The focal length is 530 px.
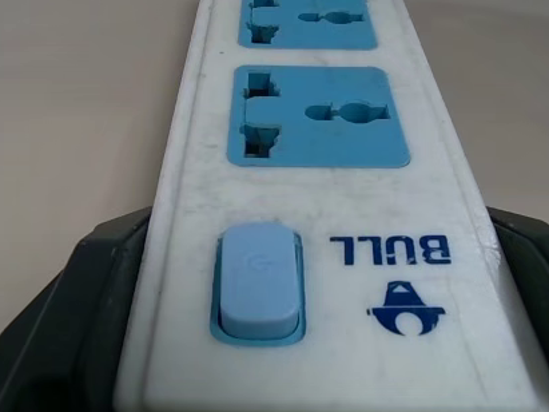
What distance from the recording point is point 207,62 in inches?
4.70

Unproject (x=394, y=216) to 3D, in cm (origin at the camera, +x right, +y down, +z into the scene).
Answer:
(1.9, 0.2, 8.3)

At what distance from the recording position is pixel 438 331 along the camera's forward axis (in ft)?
0.230

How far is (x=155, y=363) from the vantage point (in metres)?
0.066

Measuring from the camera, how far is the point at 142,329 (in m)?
0.069

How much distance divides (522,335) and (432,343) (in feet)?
0.040

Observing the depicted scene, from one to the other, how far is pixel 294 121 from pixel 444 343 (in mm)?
50

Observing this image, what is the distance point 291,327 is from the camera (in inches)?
2.72

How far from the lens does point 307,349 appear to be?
6.9cm

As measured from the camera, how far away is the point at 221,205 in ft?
0.276

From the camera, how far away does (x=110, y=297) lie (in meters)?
0.068

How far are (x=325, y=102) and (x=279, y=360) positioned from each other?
0.056m

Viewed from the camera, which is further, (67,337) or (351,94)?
(351,94)

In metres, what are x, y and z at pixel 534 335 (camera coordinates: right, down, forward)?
(0.034, 0.017, 0.071)

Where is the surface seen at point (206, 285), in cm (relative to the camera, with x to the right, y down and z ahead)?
(-1.0, 1.1, 7.4)

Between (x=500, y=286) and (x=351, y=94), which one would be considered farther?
(x=351, y=94)

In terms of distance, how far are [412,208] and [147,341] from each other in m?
0.045

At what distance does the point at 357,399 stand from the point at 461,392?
0.013 m

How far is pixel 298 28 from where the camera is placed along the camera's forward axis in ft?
0.421

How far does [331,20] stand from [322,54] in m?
0.022
